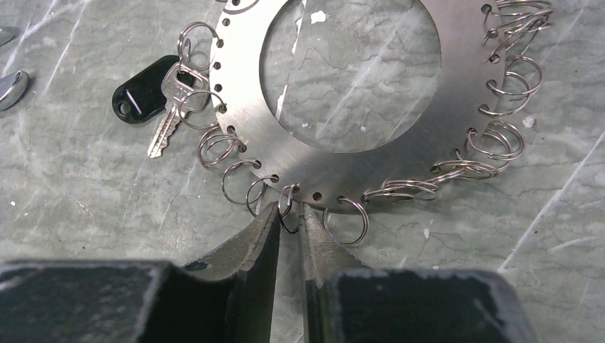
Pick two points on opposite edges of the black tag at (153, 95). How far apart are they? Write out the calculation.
Real span ≈ 2.3 cm
Endpoints: (138, 73), (163, 110)
Apparent span = sqrt((163 - 138)^2 + (110 - 73)^2) = 45 px
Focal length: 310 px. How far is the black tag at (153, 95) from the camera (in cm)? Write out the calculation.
Depth = focal length * real span / apparent span = 310 * 2.3 / 45 = 15.8 cm
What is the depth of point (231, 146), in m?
0.16
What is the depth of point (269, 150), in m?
0.15
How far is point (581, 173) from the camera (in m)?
0.14
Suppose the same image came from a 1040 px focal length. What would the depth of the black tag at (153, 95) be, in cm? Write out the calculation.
Depth = focal length * real span / apparent span = 1040 * 2.3 / 45 = 53.2 cm
